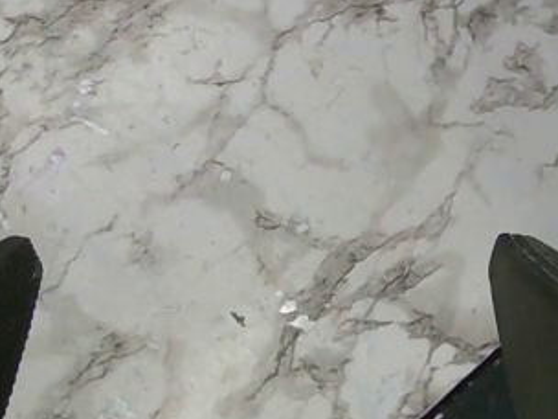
**Question:** What's the range from the camera to point (270, 339)?
A. 369mm B. 720mm
**Answer:** A

**Question:** Using depth, how far is point (292, 333) from point (439, 364)?
A. 60mm B. 42mm C. 85mm D. 30mm
**Answer:** C

**Question:** What's the distance from my viewpoint to point (142, 276)?
A. 235mm B. 749mm C. 346mm D. 509mm
**Answer:** C

**Question:** i need the depth for point (213, 103)
A. 698mm B. 200mm C. 374mm
**Answer:** C

**Question:** Range to point (114, 158)?
A. 1051mm B. 1827mm C. 605mm D. 348mm
**Answer:** D

**Question:** Compute the depth of point (439, 364) in camera coordinates.
A. 210mm B. 408mm C. 794mm
**Answer:** B

**Question:** So how far away from us is point (212, 179) in this picture?
A. 368mm B. 229mm C. 589mm
**Answer:** A

**Question:** distance camera point (292, 333)
A. 374mm B. 565mm C. 852mm
**Answer:** A

